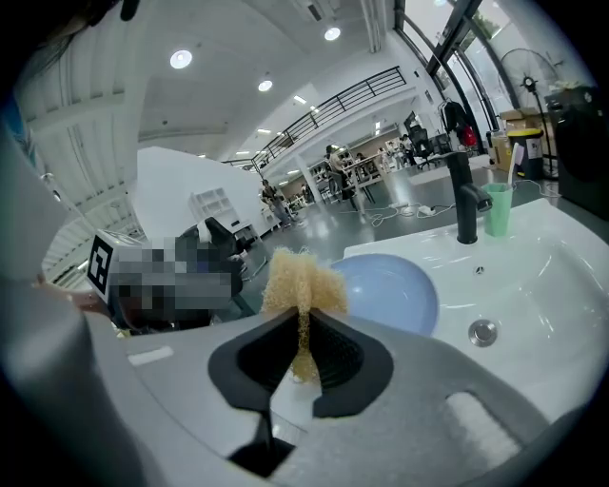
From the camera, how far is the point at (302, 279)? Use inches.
It's about 4.2 in away.
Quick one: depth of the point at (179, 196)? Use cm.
It's 261.4 cm away.
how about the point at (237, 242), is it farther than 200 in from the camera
No
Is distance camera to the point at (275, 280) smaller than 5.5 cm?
No
